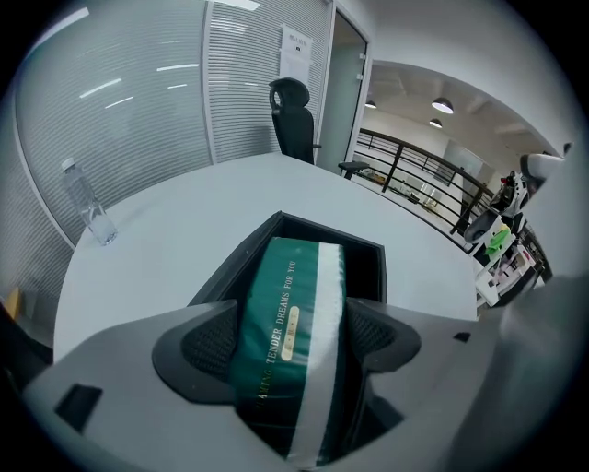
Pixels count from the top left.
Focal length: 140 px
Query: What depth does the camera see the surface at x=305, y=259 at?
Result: ~10.1 centimetres
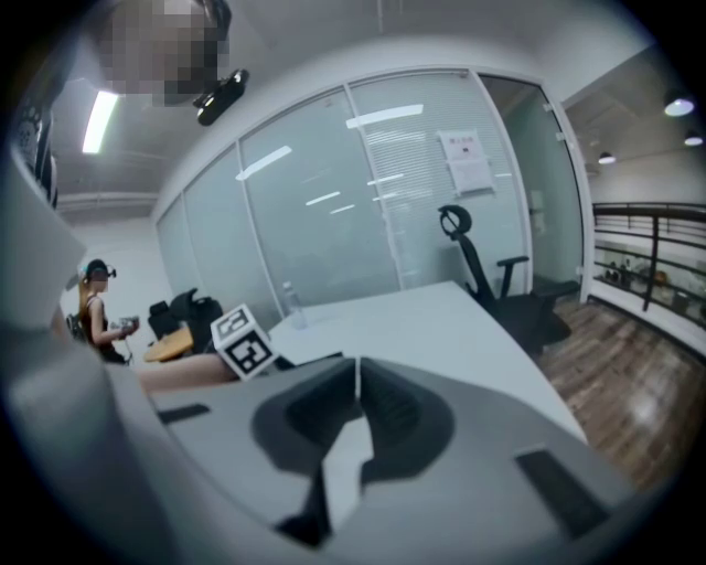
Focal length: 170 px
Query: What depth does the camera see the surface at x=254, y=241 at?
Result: ~132.3 centimetres
